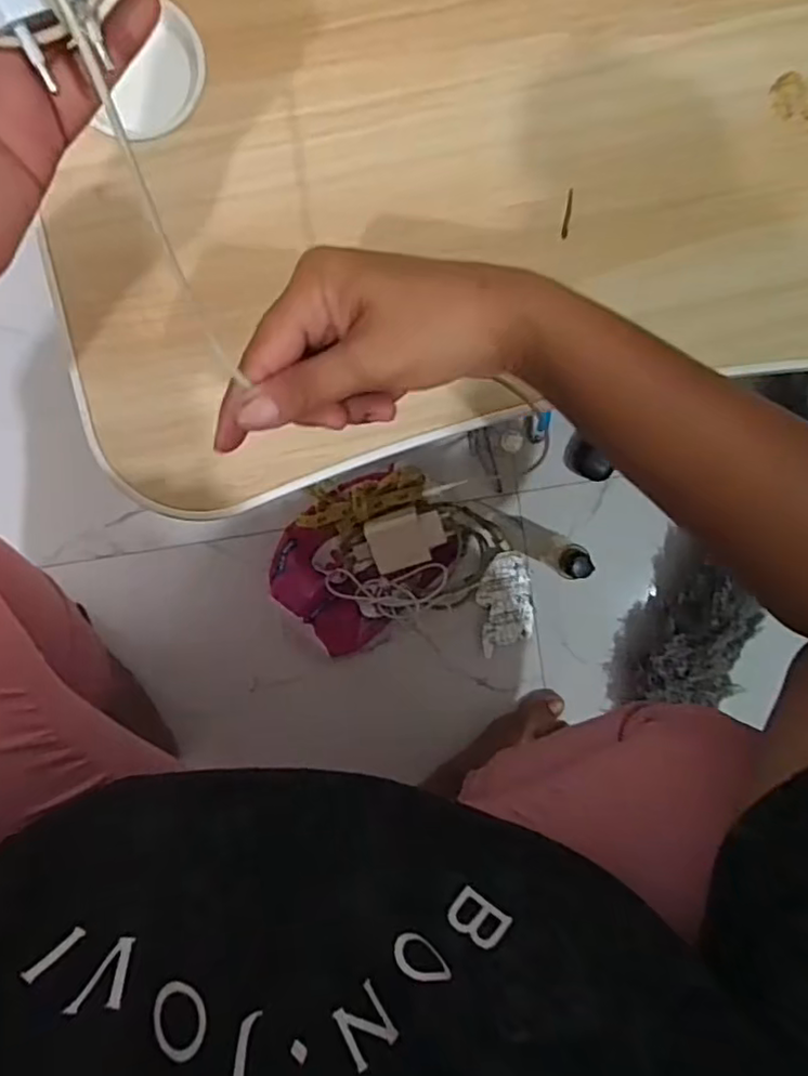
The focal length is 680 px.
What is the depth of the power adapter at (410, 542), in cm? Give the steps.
Edges: (369, 551), (443, 526)
Physical size ≈ 7.1 cm
Size in pixels = sqrt((443 - 369)^2 + (551 - 526)^2) = 78 px
Depth = focal length * physical size / size in pixels = 680 * 7.1 / 78 = 61.9 cm
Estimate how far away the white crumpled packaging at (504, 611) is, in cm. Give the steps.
Edges: (501, 552), (509, 645)
Physical size ≈ 9.0 cm
Size in pixels = sqrt((509 - 501)^2 + (645 - 552)^2) = 93 px
Depth = focal length * physical size / size in pixels = 680 * 9.0 / 93 = 65.8 cm
